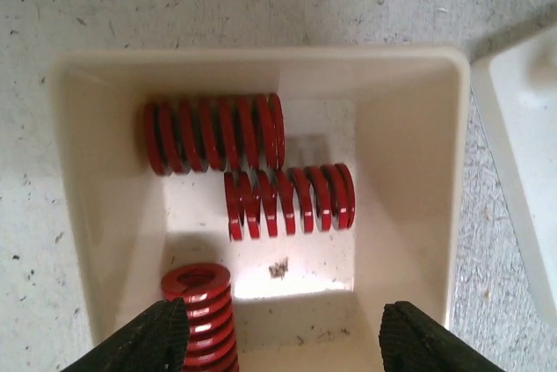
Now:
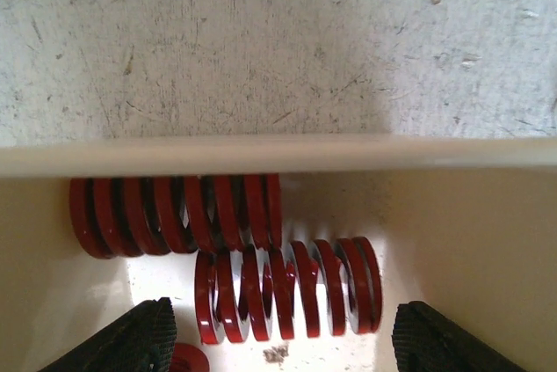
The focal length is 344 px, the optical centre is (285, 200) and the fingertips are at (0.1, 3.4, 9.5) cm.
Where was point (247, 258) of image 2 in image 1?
[261, 175]
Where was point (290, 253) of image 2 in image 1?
[291, 175]
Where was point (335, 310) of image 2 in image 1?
[323, 216]
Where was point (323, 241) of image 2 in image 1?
[315, 166]
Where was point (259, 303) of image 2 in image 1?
[271, 209]
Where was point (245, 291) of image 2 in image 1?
[261, 200]
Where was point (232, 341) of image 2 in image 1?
[252, 237]
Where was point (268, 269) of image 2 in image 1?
[276, 184]
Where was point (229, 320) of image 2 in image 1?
[251, 219]
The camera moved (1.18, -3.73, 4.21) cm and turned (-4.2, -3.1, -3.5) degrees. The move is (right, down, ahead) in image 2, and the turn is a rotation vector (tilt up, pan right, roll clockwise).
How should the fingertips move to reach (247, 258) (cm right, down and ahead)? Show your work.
In image 1: (261, 175)
Lens distortion: small
With the camera's turn undone = (261, 175) rotated by (4.2, 3.1, 3.5) degrees = (282, 149)
Shift in y = 149 - 258 = -109 px
Pixels from centre = 149 - 200 = -51 px
Depth = (focal length * move down - pixels from centre * move ahead) / shift = (344 * (-3.73) - (-51) * 4.21) / (-109) = (-1283.12 - (-214.71)) / (-109) = -1068.41 / (-109) = 9.8 cm
Right of the camera = (x - centre x) * depth / focal length = (247 - 285) * 9.8 / 344 = -1.1 cm
Down from the camera = (y - centre y) * depth / focal length = (258 - 200) * 9.8 / 344 = 1.7 cm
From the fingertips = (right, down, depth) - fingertips = (-1.1, 1.7, 9.8) - (0.1, 3.4, 9.5) = (-1.2, -1.7, 0.3) cm
Between the fingers? maybe
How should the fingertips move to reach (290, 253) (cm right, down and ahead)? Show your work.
In image 1: (291, 175)
Lens distortion: small
With the camera's turn undone = (291, 175) rotated by (4.2, 3.1, 3.5) degrees = (312, 150)
Shift in y = 150 - 253 = -103 px
Pixels from centre = 150 - 200 = -50 px
Depth = (focal length * move down - pixels from centre * move ahead) / shift = (344 * (-3.73) - (-50) * 4.21) / (-103) = (-1283.12 - (-210.5)) / (-103) = -1072.62 / (-103) = 10.4 cm
Right of the camera = (x - centre x) * depth / focal length = (290 - 285) * 10.4 / 344 = 0.2 cm
Down from the camera = (y - centre y) * depth / focal length = (253 - 200) * 10.4 / 344 = 1.6 cm
From the fingertips = (right, down, depth) - fingertips = (0.2, 1.6, 10.4) - (0.1, 3.4, 9.5) = (0.1, -1.8, 0.9) cm
Between the fingers? no
